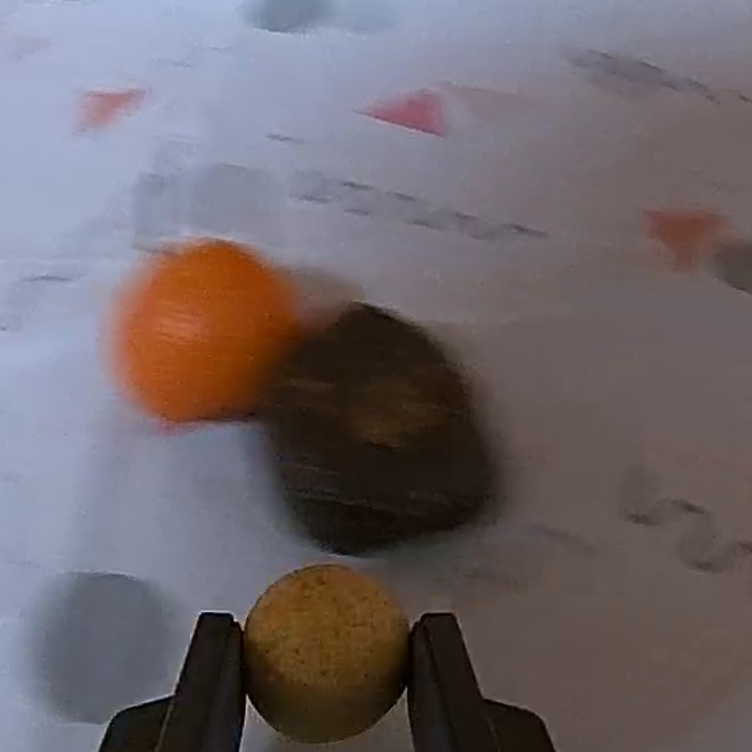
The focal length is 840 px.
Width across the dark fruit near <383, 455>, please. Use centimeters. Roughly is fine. 4
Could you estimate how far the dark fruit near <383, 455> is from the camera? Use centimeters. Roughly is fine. 15
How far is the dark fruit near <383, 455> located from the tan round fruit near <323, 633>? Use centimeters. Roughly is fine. 5
